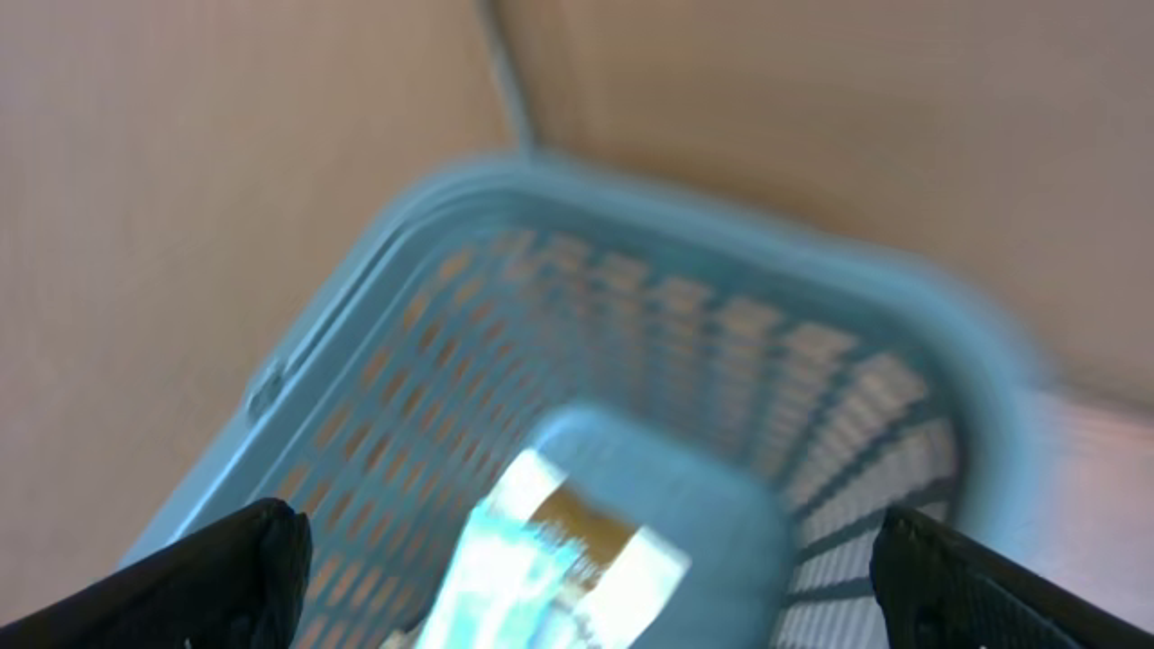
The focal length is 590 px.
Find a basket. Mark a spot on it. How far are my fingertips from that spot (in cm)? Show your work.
Where the fingertips would meet: at (573, 533), depth ≈ 9.5 cm
Basket: at (763, 381), depth ≈ 32.8 cm
Forward = object depth - fingertip depth = 32.8 - 9.5 = 23.3 cm
Right of the fingertips ≈ 10.4 cm
Down from the fingertips ≈ -0.3 cm
Total distance = √(forward² + right² + down²) = √(23.3² + 10.4² + (-0.3)²) = 25.5 cm
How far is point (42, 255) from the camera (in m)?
0.31
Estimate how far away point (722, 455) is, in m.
0.45
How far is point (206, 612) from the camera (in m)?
0.07
